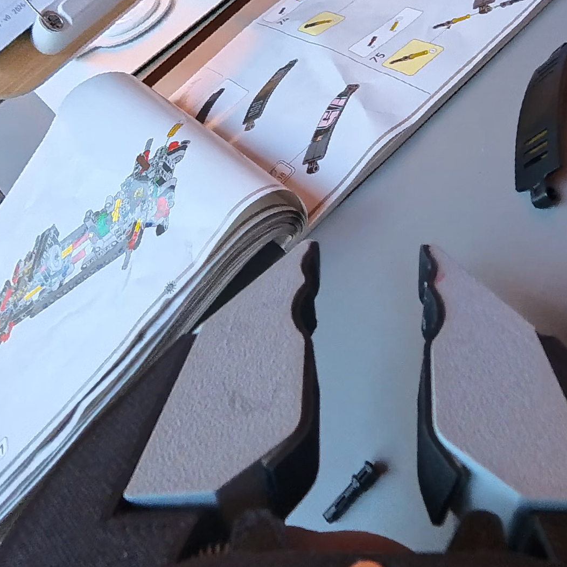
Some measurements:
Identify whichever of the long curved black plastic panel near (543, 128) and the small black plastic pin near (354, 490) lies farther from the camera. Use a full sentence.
As for the long curved black plastic panel near (543, 128) and the small black plastic pin near (354, 490), the farther away is the long curved black plastic panel.
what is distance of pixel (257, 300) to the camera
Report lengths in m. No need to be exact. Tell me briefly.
The z-distance from the camera to pixel (257, 300) is 0.11m.
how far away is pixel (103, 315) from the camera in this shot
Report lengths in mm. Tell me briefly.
The z-distance from the camera to pixel (103, 315) is 229mm.
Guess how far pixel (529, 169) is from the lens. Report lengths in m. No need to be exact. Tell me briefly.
Pixel (529, 169) has a depth from the camera of 0.18m.
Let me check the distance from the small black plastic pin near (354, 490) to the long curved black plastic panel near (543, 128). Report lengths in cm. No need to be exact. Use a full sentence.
The real-world distance between the small black plastic pin near (354, 490) and the long curved black plastic panel near (543, 128) is approximately 17cm.
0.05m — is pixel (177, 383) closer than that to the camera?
no
